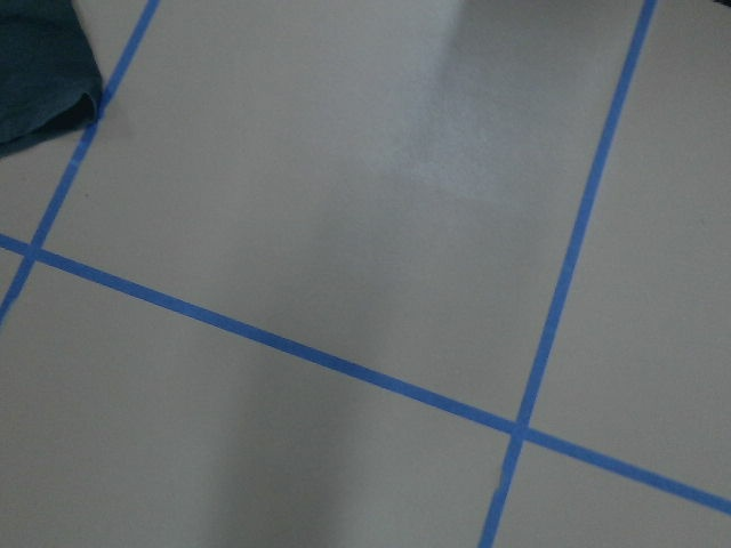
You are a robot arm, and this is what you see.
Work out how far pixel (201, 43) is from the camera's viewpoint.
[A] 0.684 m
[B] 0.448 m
B
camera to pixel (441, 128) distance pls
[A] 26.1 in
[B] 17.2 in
B
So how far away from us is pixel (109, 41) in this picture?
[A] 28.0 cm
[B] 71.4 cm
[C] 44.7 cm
C
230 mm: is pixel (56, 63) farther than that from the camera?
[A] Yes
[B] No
A
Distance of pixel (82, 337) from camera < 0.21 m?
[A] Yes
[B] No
B
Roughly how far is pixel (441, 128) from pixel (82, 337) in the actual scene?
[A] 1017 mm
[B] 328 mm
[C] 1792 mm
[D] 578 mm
B
